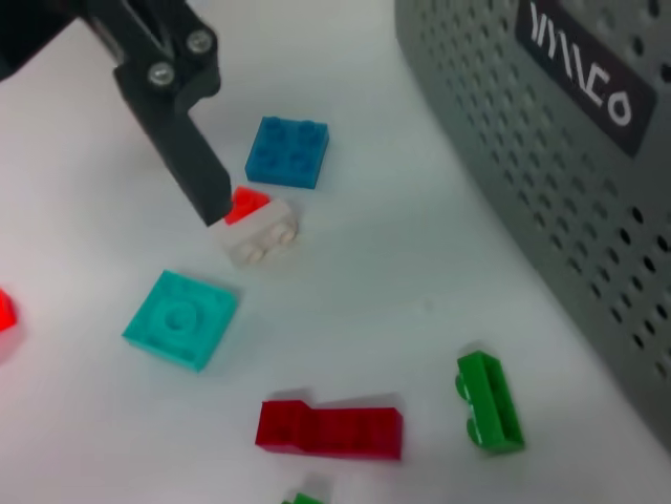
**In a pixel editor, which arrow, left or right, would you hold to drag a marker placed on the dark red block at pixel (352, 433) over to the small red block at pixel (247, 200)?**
Left.

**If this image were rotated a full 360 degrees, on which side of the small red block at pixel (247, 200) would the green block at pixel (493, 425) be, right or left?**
Right.

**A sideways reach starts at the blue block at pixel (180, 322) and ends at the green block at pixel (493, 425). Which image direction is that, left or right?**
Right.

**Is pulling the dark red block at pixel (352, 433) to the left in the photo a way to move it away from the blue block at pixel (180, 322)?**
No.

